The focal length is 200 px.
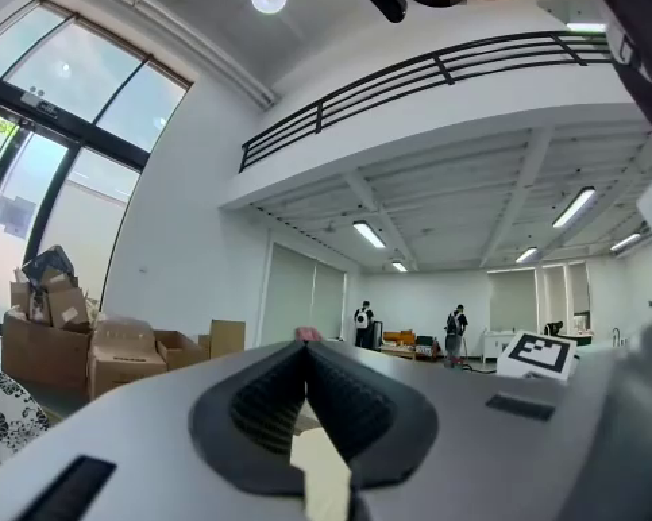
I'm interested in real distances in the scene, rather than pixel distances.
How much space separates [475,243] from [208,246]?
513.8 cm

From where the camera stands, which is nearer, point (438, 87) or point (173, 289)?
point (438, 87)

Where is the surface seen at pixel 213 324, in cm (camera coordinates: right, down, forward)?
(-153.3, 92.7, 253.8)

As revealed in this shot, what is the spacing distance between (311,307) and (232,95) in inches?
190.98

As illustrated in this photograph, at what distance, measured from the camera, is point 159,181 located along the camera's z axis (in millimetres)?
1973

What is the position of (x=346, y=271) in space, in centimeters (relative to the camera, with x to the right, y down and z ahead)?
(63.1, 35.8, 635.8)

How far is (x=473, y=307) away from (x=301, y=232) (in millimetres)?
5371

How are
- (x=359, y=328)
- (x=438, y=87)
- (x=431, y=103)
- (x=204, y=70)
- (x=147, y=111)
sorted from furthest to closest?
(x=359, y=328) > (x=204, y=70) > (x=147, y=111) > (x=438, y=87) > (x=431, y=103)

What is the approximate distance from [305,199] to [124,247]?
2455mm

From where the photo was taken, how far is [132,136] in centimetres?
171.6

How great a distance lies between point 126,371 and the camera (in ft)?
3.029

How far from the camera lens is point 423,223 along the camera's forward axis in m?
3.402

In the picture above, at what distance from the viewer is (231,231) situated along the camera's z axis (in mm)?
2906

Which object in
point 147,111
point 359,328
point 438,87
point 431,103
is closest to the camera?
point 431,103

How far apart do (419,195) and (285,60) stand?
378.7cm

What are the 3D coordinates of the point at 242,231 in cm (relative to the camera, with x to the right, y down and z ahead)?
(-134.6, -46.2, 308.4)

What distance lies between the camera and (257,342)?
3.202 m

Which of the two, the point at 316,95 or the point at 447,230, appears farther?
the point at 447,230

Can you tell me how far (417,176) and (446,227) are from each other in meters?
1.712

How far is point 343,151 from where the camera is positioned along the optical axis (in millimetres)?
1674

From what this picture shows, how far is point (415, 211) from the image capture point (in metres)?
3.002

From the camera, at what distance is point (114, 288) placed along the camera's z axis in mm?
1524
